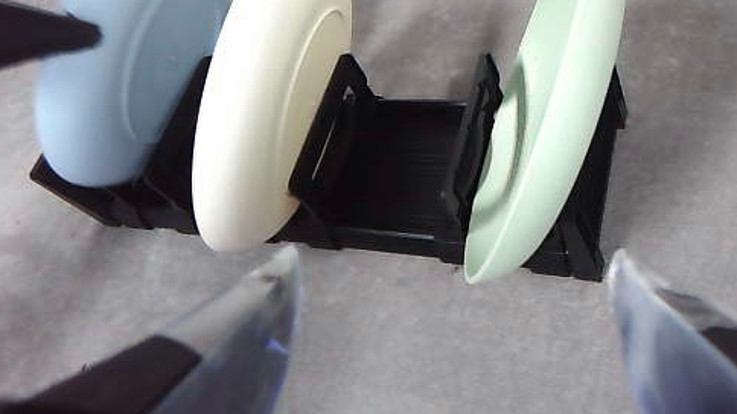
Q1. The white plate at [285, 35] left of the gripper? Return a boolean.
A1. True

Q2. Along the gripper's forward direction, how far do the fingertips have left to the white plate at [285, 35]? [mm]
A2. Around 225 millimetres to go.

